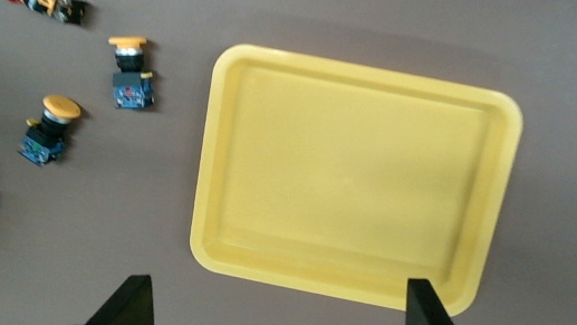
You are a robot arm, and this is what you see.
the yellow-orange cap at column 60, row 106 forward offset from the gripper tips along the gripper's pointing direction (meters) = 0.334
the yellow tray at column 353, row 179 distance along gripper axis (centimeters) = 33.4
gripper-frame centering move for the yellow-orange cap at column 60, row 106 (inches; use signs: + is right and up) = [-10.7, 2.0]
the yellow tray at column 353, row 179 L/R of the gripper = right
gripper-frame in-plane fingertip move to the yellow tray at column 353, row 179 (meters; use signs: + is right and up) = [0.060, -0.035]
